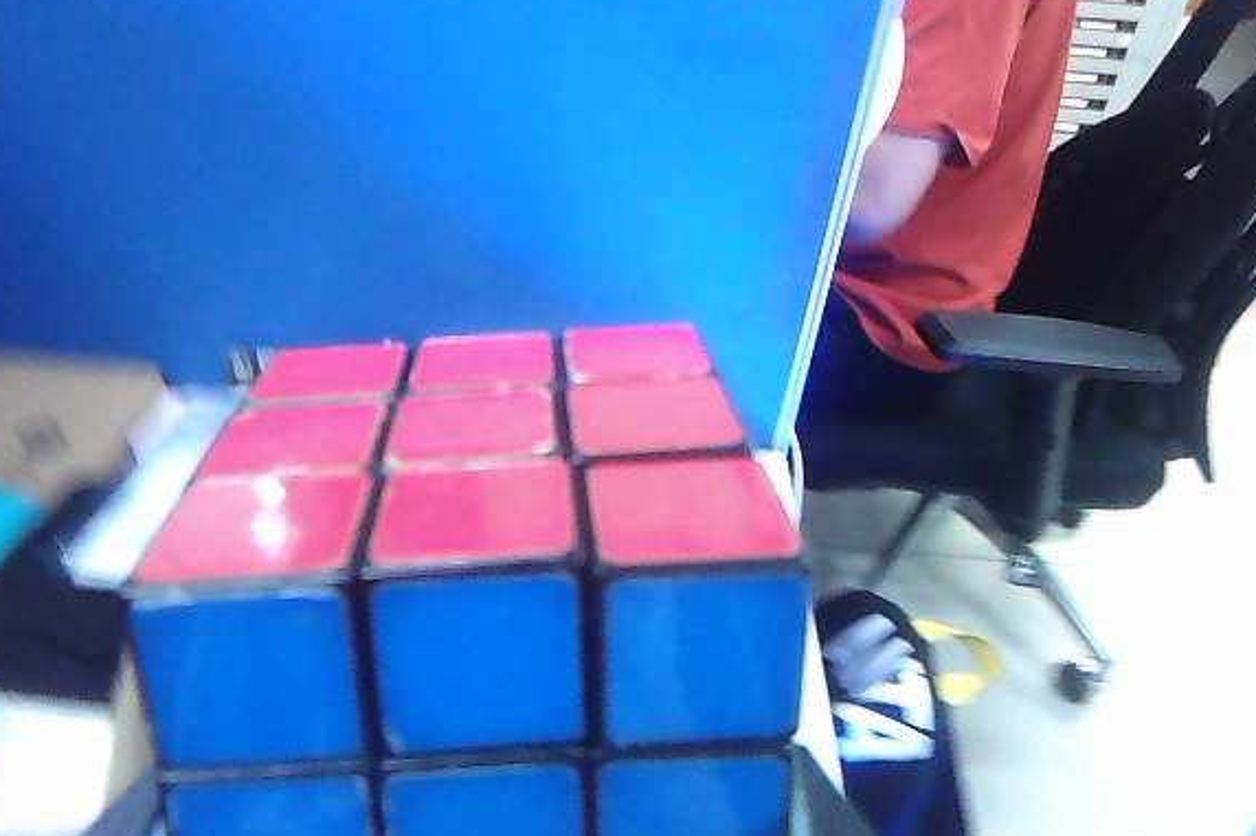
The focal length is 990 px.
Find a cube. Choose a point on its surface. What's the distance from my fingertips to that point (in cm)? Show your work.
Where the fingertips would meet: at (487, 757), depth ≈ 9.5 cm
Cube: at (490, 821), depth ≈ 9.0 cm
Ahead = object depth - fingertip depth = 9.0 - 9.5 = -0.5 cm
Right of the fingertips ≈ 0.1 cm
Down from the fingertips ≈ 0.4 cm
Straight-line distance = √(ahead² + right² + down²) = √((-0.5)² + 0.1² + 0.4²) = 0.6 cm
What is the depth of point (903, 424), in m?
1.194
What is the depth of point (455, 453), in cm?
10.1
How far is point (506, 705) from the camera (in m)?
0.086
